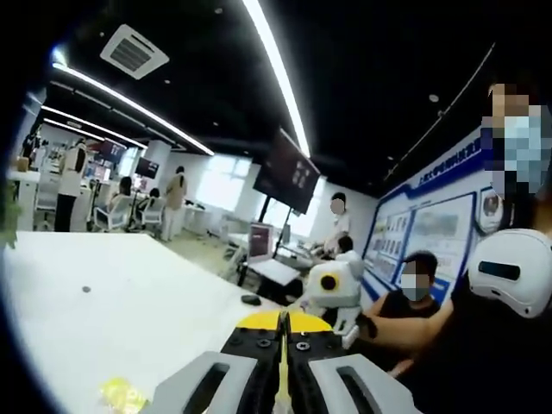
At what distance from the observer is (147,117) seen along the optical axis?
3228mm

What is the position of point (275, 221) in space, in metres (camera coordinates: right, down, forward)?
(-0.262, -0.115, 4.611)

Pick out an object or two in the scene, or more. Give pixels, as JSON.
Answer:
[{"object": "table", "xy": [112, 310]}, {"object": "bare yellow block", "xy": [122, 394]}]

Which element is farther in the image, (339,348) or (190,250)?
(190,250)

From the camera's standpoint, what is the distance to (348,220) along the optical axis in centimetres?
238.7

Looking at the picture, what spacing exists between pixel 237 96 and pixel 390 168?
330.9cm

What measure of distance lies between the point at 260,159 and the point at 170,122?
2.778 m

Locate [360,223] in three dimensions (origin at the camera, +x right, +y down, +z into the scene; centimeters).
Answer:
(182.7, -5.0, 426.6)

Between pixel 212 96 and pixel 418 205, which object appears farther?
pixel 212 96

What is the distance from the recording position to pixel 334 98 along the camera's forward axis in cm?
199.0

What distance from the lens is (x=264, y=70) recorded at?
69.65 inches

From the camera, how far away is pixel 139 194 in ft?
8.981

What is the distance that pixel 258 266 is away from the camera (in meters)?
1.036

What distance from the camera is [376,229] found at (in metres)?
3.685

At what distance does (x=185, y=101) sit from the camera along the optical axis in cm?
265.3

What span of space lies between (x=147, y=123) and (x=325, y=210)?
5773mm

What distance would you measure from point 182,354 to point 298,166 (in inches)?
42.25
